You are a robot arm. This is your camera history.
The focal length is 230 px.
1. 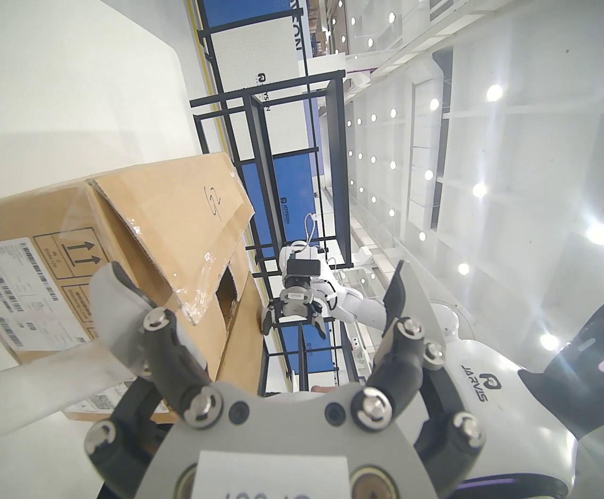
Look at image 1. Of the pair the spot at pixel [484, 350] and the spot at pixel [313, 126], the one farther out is the spot at pixel [313, 126].
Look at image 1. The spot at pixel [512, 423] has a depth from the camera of 0.32 m.
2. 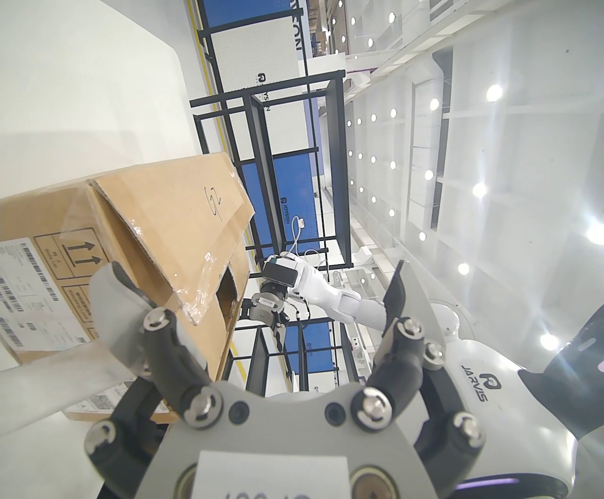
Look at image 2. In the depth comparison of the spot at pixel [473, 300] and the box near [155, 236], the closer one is the box near [155, 236].
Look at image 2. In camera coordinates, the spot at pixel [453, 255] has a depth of 4.98 m.
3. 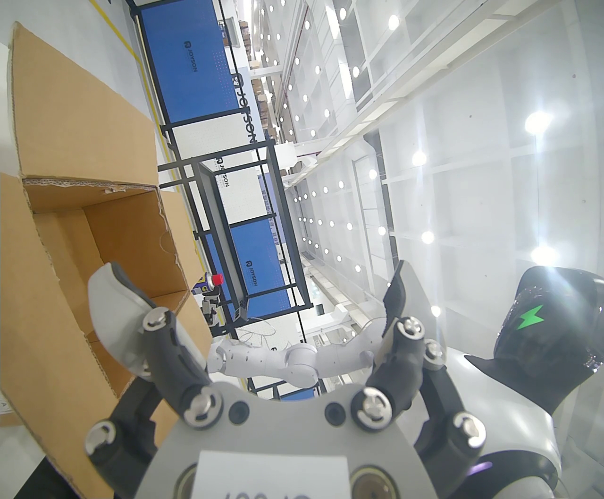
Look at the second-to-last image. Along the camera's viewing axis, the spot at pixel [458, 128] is 4.45 m out.
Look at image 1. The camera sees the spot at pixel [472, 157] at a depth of 4.30 m.
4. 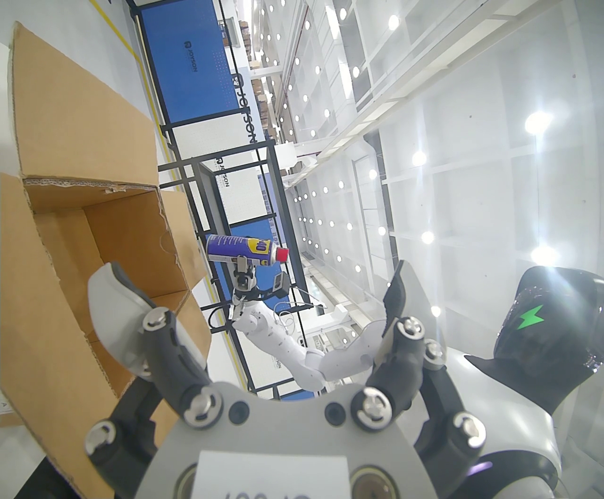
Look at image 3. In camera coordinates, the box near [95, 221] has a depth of 0.44 m.
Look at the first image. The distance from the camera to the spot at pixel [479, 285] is 4.46 m.
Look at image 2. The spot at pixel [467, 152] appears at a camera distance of 4.37 m.
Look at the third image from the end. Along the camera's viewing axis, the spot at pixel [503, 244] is 3.97 m out.
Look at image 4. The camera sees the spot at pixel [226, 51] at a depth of 2.63 m.
